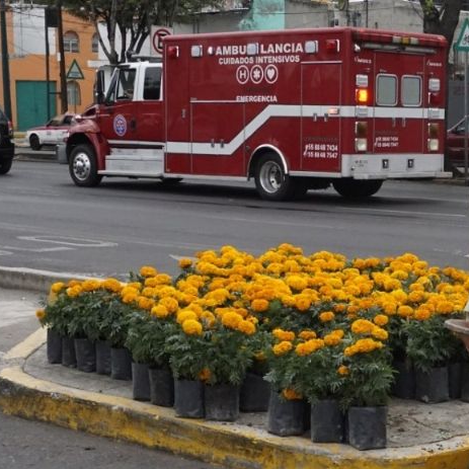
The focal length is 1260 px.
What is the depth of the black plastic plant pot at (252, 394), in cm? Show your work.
Edges: (254, 372), (254, 412)
Actual size ≈ 19.1 cm
Apparent size = 412 − 372 = 40 px
Depth = focal length × actual size / apparent size = 1260 × 19.1 / 40 = 601.6 cm
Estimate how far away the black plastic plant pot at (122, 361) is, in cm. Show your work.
Edges: (121, 347), (121, 380)
Actual size ≈ 17.4 cm
Apparent size = 380 − 347 = 33 px
Depth = focal length × actual size / apparent size = 1260 × 17.4 / 33 = 664.4 cm
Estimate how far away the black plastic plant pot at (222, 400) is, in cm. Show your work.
Edges: (223, 383), (222, 421)
Actual size ≈ 18.1 cm
Apparent size = √((223 − 222)² + (421 − 383)²) = 38 px
Depth = focal length × actual size / apparent size = 1260 × 18.1 / 38 = 600.2 cm
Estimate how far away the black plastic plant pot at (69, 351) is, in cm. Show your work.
Edges: (69, 336), (68, 367)
Actual size ≈ 17.3 cm
Apparent size = √((69 − 68)² + (367 − 336)²) = 31 px
Depth = focal length × actual size / apparent size = 1260 × 17.3 / 31 = 703.2 cm
